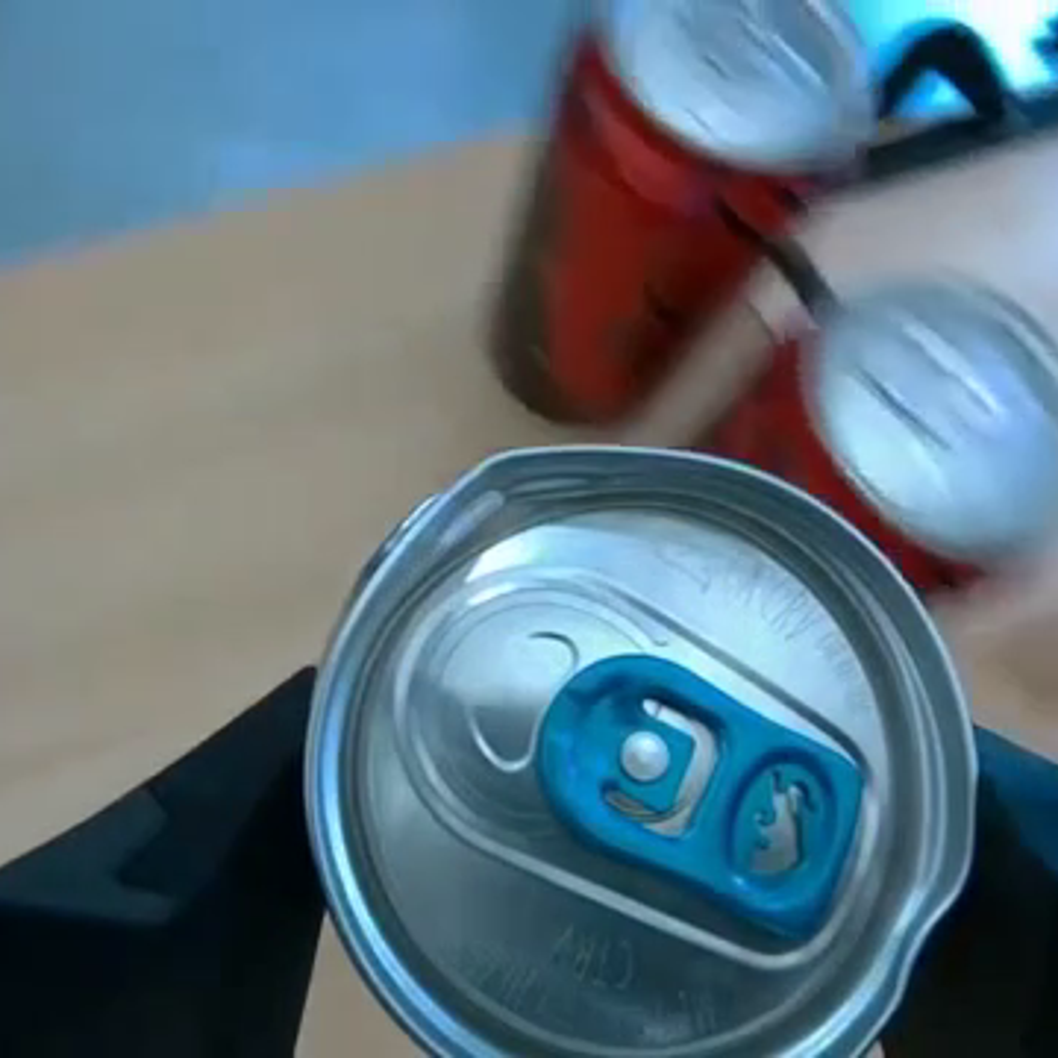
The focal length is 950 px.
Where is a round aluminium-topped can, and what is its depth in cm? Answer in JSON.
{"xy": [642, 765], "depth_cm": 7.4}
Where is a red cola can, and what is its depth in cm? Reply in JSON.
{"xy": [712, 113], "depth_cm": 18.3}
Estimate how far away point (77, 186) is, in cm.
137.2
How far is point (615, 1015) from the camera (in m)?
0.070
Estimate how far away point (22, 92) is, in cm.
141.0
